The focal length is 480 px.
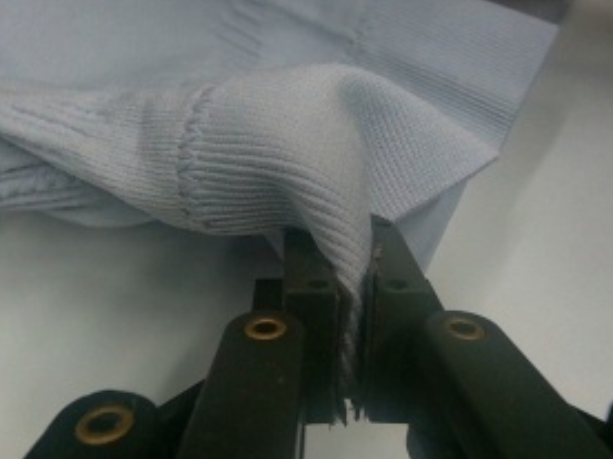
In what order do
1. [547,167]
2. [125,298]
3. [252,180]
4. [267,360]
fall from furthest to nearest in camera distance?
[547,167]
[125,298]
[252,180]
[267,360]

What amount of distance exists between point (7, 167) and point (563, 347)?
0.167 m

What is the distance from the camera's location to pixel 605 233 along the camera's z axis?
17.1cm

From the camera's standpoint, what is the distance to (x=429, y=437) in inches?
2.82

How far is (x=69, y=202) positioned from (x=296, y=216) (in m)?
0.068

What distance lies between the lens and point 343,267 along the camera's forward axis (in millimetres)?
91

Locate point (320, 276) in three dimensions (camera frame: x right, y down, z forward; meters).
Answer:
(0.002, 0.008, 0.086)

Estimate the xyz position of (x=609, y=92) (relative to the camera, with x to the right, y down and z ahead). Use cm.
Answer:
(12.5, -5.7, 20.2)

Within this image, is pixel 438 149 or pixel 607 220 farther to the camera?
pixel 607 220

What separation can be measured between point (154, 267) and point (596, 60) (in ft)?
0.660

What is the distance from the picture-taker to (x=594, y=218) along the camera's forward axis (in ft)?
0.570

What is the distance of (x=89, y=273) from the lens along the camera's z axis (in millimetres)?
157

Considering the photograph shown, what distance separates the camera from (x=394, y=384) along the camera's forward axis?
3.21 inches

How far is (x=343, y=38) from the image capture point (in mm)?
188

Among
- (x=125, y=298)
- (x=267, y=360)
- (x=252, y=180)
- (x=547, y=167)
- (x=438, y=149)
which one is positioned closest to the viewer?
(x=267, y=360)

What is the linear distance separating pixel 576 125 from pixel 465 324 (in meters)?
0.155

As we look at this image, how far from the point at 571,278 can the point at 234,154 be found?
128mm

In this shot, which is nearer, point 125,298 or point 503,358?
point 503,358

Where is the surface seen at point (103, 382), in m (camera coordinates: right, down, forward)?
(-0.061, 0.046, 0.141)

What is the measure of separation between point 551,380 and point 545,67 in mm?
132

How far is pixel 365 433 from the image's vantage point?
13.8cm

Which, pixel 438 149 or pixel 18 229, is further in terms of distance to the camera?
pixel 18 229

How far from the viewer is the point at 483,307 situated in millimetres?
157
